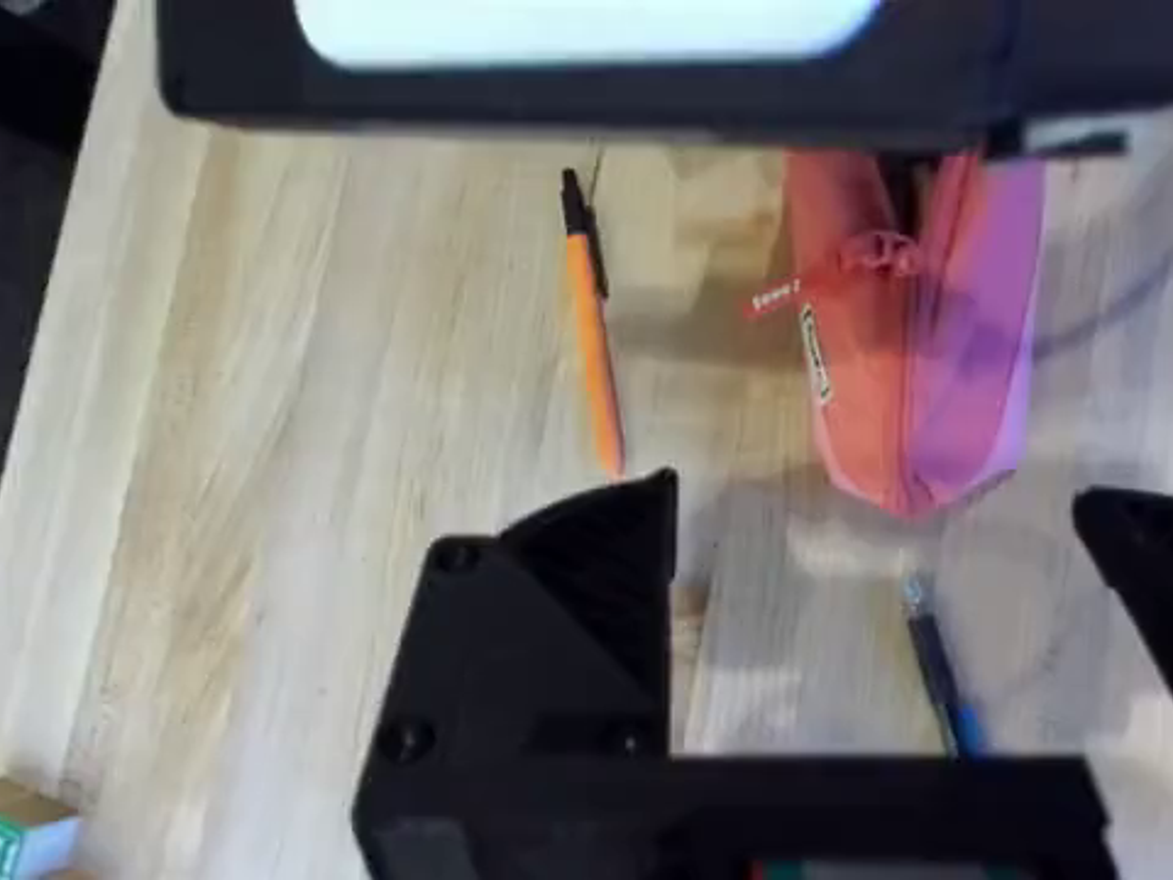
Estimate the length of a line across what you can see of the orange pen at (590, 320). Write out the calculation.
Physical size ≈ 14.2 cm
Opposite edges: (573, 171), (608, 470)
Size in pixels = sqrt((608 - 573)^2 + (470 - 171)^2) = 301 px
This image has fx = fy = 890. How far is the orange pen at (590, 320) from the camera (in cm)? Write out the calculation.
Depth = focal length * physical size / size in pixels = 890 * 14.2 / 301 = 42.0 cm
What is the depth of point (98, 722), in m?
0.459
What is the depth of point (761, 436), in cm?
38.8
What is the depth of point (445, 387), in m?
0.430
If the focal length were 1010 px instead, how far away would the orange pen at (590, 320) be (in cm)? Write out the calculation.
Depth = focal length * physical size / size in pixels = 1010 * 14.2 / 301 = 47.6 cm
